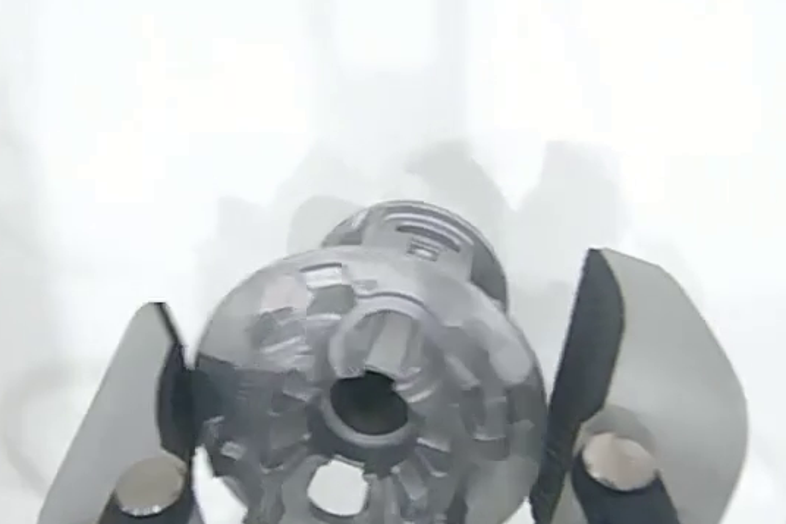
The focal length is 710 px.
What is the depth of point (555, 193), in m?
0.148
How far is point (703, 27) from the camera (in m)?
0.132
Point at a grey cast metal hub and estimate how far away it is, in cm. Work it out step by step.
Location: (374, 361)
Opposite edges: (229, 486), (512, 323)
Apparent size = √((512 − 229)² + (486 − 323)²) = 327 px
Physical size ≈ 5.0 cm
Depth = focal length × physical size ÷ apparent size = 710 × 5.0 ÷ 327 = 10.9 cm
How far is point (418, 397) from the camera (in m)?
0.100
